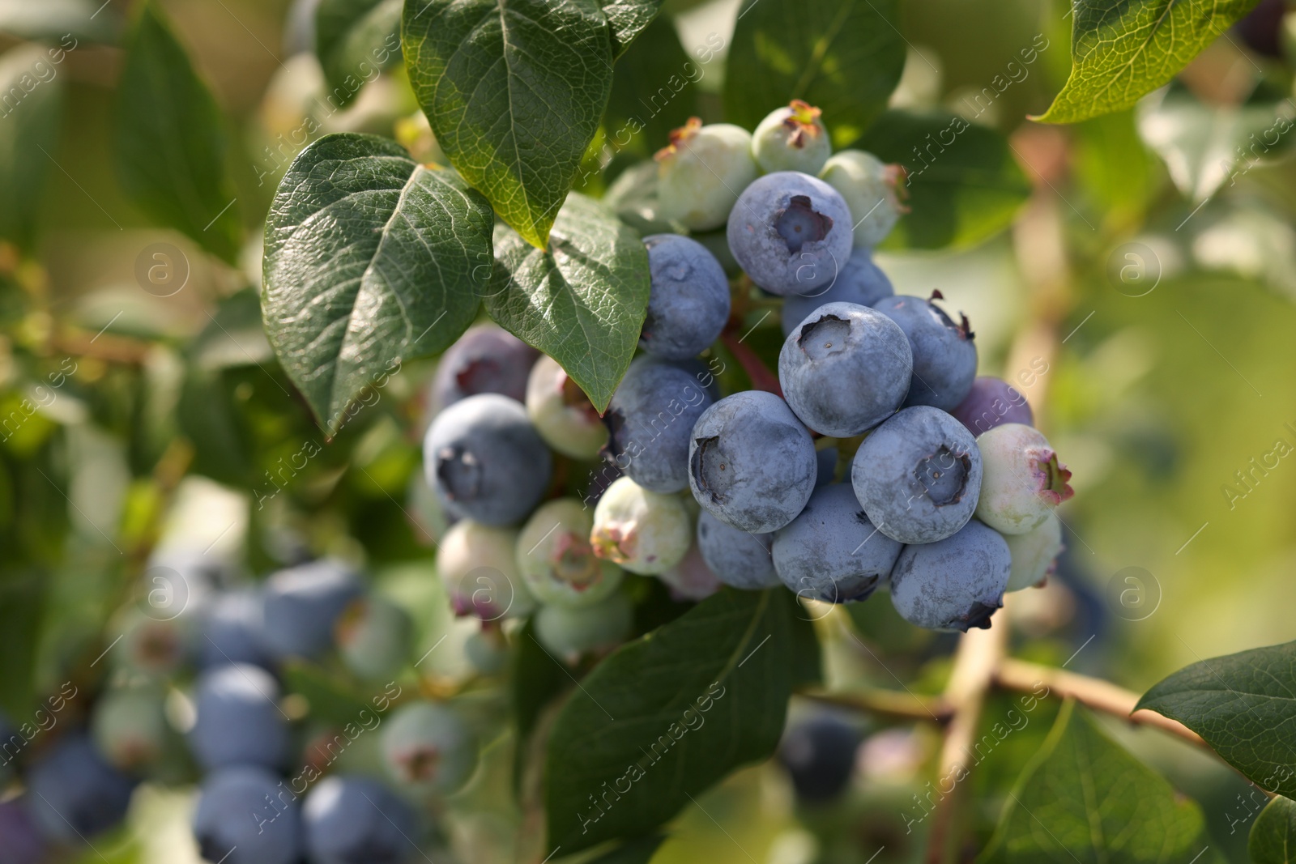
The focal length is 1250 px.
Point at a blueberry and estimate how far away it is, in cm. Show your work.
Pixel: (752, 461)
Opposite edges: (736, 394), (768, 531)
Apparent size = √((768 - 736)² + (531 - 394)²) = 141 px
True size ≈ 1.7 cm
Distance from the camera = focal length × true size / apparent size = 1250 × 1.7 / 141 = 15.1 cm
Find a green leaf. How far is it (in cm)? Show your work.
Pixel: (368, 266)
Opposite edges: (317, 416), (407, 155)
Apparent size = √((407 - 317)² + (416 - 155)²) = 276 px
True size ≈ 3.2 cm
Distance from the camera = focal length × true size / apparent size = 1250 × 3.2 / 276 = 14.5 cm
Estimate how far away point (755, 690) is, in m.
0.187
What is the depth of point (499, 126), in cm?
15.2
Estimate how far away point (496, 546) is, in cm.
18.8
